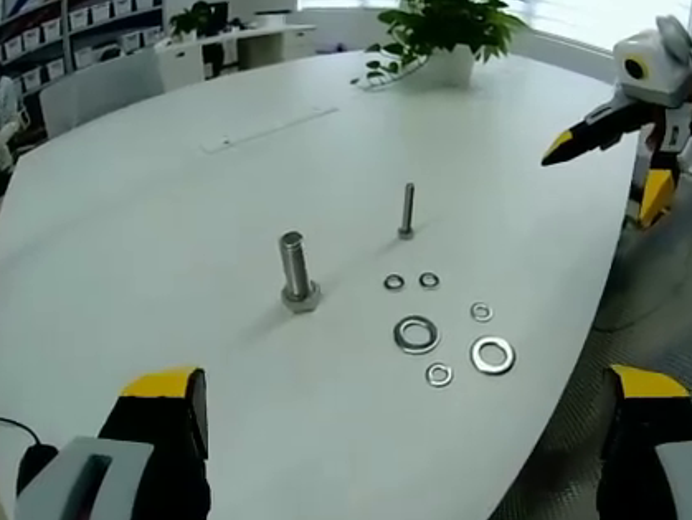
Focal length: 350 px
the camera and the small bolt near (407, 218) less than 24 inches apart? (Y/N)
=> Y.
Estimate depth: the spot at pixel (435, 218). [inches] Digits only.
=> 15.3
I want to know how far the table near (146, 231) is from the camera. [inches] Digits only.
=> 14.8
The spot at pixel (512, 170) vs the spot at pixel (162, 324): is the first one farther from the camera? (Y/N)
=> Y.
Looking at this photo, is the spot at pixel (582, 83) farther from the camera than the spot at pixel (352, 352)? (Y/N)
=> Y.
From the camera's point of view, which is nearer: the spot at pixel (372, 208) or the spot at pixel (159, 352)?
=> spot at pixel (159, 352)
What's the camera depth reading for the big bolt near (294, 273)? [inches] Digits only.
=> 10.5
